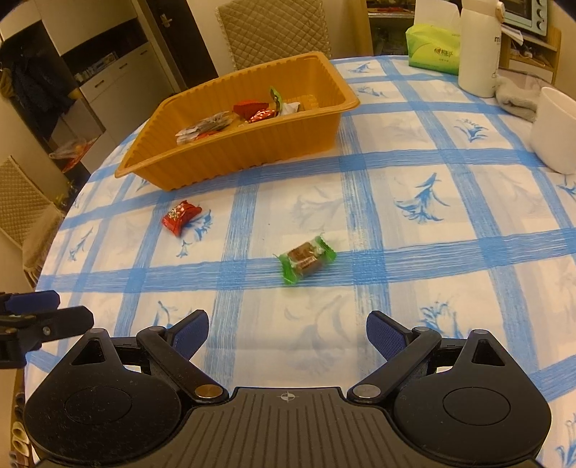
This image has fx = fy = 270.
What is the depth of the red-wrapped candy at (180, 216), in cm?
28.5
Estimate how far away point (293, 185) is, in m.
0.27
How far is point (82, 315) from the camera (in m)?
0.14
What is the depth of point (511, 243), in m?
0.17
